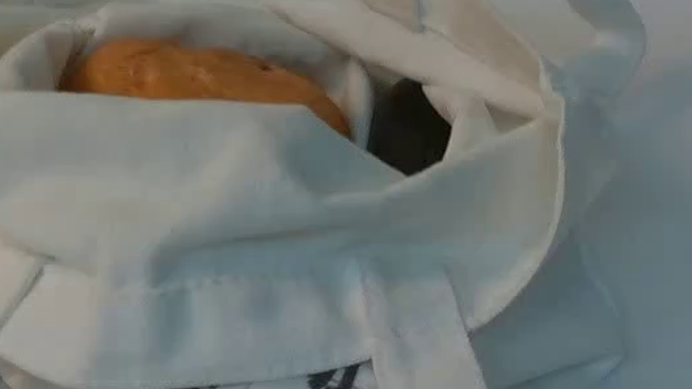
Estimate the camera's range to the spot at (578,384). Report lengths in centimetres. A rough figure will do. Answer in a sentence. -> The camera is separated from the spot at (578,384) by 33 centimetres.
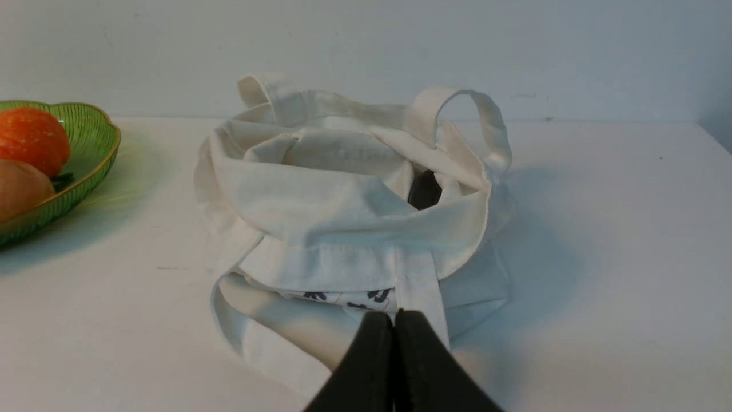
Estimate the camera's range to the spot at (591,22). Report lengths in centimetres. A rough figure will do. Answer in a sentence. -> The camera is separated from the spot at (591,22) by 52 centimetres.
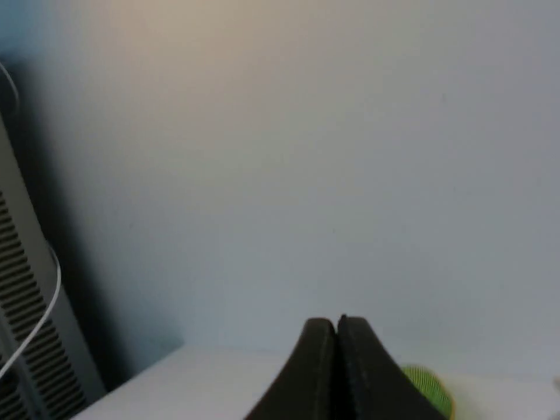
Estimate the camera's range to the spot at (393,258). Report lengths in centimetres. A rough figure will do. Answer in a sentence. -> The camera is separated from the spot at (393,258) by 67 centimetres.
